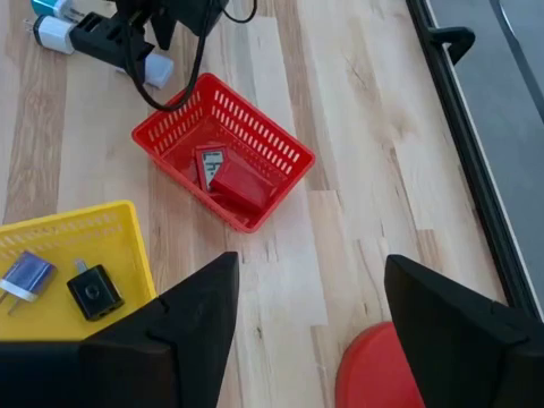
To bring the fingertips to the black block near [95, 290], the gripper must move 17.2 cm left, 12.7 cm down and 18.0 cm forward.
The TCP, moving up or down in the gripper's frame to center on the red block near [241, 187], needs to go 6.2 cm down.
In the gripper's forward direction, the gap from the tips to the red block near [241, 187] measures 27.3 cm.
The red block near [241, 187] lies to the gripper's left.
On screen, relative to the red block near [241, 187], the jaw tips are lower.
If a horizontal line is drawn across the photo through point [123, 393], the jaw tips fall above it.
